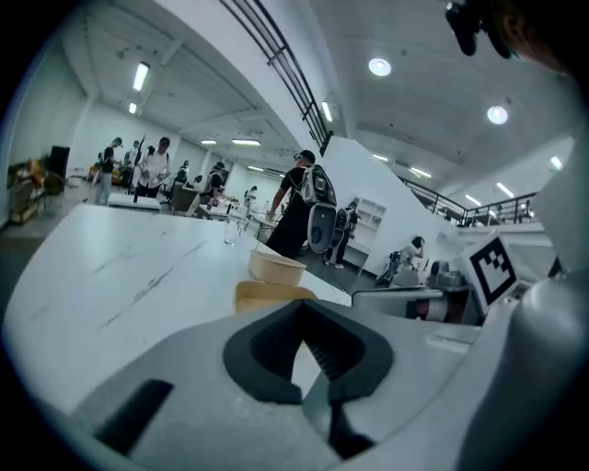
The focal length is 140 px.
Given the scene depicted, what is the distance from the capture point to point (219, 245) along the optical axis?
0.441 m

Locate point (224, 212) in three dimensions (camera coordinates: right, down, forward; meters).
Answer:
(-1.172, -0.337, 2.078)

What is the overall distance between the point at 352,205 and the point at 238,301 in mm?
3906

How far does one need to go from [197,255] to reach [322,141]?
5040 millimetres

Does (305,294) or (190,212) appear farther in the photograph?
(190,212)

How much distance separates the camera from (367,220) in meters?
3.710

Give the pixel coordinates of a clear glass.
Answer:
(229,231)

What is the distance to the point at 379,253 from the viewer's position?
3.565 metres

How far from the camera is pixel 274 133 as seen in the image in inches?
124.17

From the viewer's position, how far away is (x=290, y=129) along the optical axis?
8.163 ft

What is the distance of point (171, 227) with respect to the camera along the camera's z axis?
389 mm

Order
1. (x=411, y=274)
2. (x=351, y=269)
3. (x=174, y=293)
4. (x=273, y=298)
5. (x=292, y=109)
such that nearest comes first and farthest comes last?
(x=174, y=293) < (x=273, y=298) < (x=411, y=274) < (x=292, y=109) < (x=351, y=269)

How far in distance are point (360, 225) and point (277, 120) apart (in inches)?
130.58

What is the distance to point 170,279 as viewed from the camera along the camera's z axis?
0.672ft

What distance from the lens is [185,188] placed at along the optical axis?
300.8cm

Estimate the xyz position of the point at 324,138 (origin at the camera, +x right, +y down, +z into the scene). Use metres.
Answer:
(0.922, -3.209, 4.086)

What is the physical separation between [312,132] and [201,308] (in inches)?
177.08

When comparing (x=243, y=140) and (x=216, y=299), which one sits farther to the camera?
(x=243, y=140)
